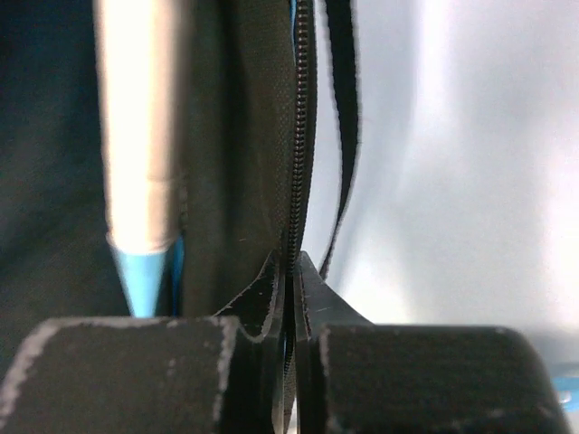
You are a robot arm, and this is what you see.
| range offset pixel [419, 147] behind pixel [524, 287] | 3.8cm |
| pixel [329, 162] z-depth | 25.0cm |
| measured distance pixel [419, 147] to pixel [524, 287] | 9.1cm |
